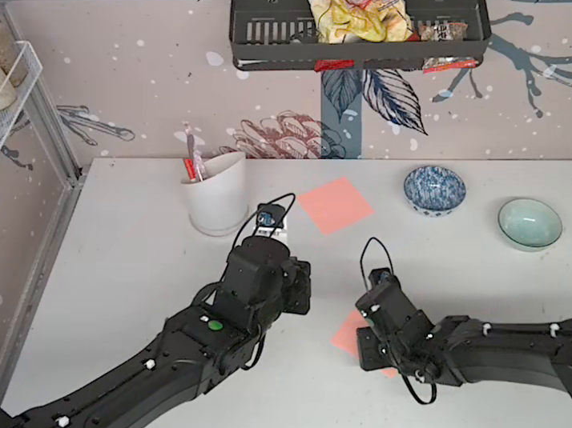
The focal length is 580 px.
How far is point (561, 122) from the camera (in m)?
1.231
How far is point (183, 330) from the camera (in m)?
0.610
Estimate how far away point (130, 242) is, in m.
1.109
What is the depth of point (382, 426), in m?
0.890
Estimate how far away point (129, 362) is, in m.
0.550
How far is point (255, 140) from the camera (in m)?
1.244
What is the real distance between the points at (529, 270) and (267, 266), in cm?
61.9
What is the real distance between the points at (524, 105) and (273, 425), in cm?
80.2
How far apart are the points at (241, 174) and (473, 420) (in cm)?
54.6
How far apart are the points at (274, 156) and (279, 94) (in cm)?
15.2
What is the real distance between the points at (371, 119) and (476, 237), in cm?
32.4
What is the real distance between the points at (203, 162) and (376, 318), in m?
0.499
